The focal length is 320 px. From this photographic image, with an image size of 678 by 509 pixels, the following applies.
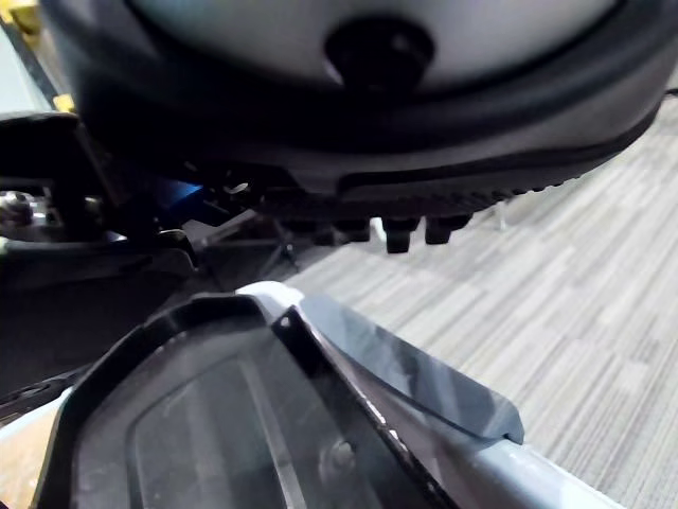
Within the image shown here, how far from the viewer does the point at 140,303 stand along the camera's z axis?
0.092 meters

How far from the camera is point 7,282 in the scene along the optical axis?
0.065m

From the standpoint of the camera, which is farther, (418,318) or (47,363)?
(418,318)

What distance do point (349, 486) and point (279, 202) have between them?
0.120 metres

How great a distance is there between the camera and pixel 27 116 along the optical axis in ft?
0.203

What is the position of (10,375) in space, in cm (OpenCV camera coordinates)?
(-8.8, 3.0, 8.2)

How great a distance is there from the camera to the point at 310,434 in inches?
5.63

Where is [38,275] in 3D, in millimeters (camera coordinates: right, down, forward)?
(-66, 3, 68)

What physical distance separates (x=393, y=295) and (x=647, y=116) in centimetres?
99.5

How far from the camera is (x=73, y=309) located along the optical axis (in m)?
0.079

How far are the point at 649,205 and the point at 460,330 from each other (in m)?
0.770

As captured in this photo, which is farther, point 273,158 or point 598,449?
point 598,449

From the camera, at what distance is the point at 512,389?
0.724 meters

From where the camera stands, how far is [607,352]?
73.0cm

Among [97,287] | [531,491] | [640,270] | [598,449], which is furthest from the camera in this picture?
[640,270]

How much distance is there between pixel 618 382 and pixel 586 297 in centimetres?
24.3

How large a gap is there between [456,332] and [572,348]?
0.265 meters

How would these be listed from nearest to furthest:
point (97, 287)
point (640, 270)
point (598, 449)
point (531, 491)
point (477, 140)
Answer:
point (477, 140)
point (97, 287)
point (531, 491)
point (598, 449)
point (640, 270)

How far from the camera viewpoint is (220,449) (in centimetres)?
14.6

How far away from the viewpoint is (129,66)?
46 millimetres

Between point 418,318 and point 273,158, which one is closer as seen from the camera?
point 273,158

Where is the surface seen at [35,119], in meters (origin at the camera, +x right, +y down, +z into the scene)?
(-0.061, -0.028, 0.062)

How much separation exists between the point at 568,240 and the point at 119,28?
1.209m
